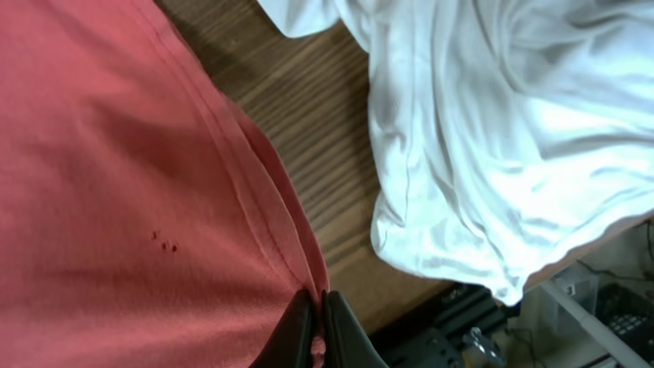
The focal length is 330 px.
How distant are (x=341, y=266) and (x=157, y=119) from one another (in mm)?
169

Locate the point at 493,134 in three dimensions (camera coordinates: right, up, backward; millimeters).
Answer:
(109, 31, -212)

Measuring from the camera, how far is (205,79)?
17.6cm

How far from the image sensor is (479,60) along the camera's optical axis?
194mm

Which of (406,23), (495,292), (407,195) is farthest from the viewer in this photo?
(495,292)

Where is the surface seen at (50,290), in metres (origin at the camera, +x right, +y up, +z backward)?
(-0.173, -0.068, -0.207)

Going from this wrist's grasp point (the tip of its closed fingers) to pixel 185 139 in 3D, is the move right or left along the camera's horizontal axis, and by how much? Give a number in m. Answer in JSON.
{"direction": "left", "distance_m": 0.076}

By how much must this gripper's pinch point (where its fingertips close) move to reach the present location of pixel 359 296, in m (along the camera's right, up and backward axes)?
(0.030, -0.062, -0.186)

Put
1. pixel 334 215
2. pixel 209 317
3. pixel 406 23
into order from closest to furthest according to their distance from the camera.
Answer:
pixel 406 23 < pixel 209 317 < pixel 334 215

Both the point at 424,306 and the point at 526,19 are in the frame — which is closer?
the point at 526,19

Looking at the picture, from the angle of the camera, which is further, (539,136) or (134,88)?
(539,136)

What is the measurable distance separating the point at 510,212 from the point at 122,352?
0.287m

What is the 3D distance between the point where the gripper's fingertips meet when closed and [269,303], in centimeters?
9.4

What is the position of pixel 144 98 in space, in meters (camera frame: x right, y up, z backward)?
(-0.098, 0.046, -0.180)

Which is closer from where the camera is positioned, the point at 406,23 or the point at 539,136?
the point at 406,23

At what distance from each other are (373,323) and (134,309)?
19.2 centimetres

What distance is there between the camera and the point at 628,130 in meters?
0.238

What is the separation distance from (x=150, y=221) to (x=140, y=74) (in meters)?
0.082

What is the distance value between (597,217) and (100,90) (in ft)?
1.219

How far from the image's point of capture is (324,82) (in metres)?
0.204

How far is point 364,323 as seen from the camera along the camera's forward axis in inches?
11.58

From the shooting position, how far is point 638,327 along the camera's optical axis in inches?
57.86

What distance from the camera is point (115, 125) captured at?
0.183 meters

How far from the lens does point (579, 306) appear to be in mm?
1463

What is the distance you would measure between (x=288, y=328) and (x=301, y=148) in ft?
0.527

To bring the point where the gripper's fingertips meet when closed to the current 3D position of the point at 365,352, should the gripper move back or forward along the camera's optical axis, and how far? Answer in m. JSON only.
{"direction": "back", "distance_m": 0.035}

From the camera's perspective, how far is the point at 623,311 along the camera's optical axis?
1514 mm
